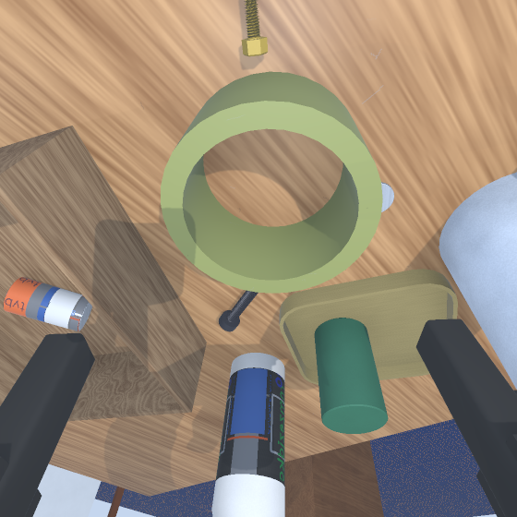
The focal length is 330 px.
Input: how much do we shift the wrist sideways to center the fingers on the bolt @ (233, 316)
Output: 0.015 m left
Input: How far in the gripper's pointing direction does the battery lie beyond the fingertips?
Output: 0.100 m
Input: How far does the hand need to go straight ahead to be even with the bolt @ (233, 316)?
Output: 0.102 m
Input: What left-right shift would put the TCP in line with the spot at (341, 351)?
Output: 0.061 m right
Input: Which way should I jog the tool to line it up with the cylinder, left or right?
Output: Right
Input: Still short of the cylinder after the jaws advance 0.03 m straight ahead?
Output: Yes
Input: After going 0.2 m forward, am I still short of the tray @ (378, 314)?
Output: No
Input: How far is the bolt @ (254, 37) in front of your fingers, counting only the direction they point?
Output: 0.091 m
